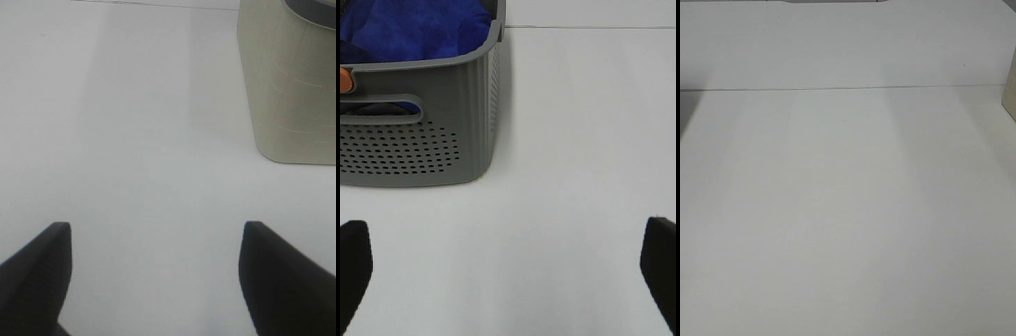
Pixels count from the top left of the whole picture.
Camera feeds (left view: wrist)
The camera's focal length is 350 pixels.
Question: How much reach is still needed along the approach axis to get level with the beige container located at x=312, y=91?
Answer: About 23.5 centimeters, forward only.

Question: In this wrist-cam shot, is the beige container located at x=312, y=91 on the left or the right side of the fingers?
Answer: Easy: right.

